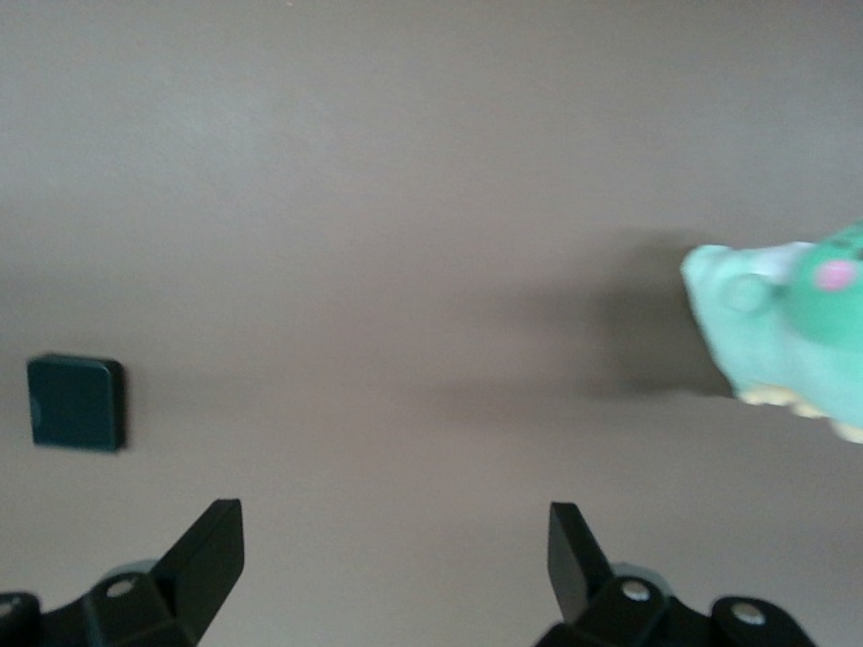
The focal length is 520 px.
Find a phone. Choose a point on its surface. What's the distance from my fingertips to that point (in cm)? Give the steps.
Where the fingertips would meet: at (400, 515), depth ≈ 16.4 cm
Phone: at (77, 402), depth ≈ 44.3 cm
Forward = object depth - fingertip depth = 44.3 - 16.4 = 27.9 cm
Right of the fingertips ≈ -29.5 cm
Down from the fingertips ≈ 0.6 cm
Total distance = √(forward² + right² + down²) = √(27.9² + (-29.5)² + 0.6²) = 40.6 cm
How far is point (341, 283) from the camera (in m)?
0.43
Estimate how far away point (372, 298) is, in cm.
43.1
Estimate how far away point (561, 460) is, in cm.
45.7
